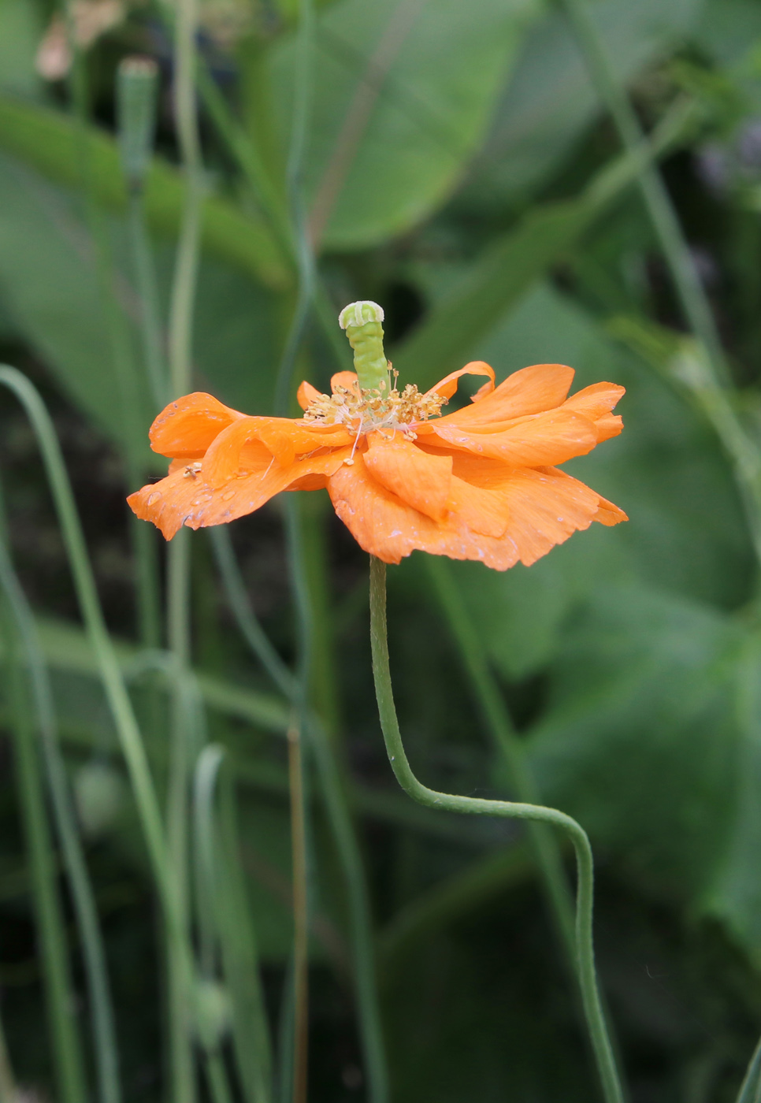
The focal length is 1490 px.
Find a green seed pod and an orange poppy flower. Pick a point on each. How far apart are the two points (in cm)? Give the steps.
Green seed pod: at (366, 343), depth ≈ 18.5 cm
Orange poppy flower: at (397, 463), depth ≈ 17.0 cm
Gap in the image plane ≈ 1.6 cm
Depth gap = 18.5 - 17.0 = 1.5 cm
Straight-line distance = sqrt(gap in the image plane^2 + depth gap^2) = sqrt(1.6^2 + 1.5^2) = 2.2 cm
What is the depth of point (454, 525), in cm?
16.8
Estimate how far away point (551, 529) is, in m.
0.167
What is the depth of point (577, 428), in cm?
17.2
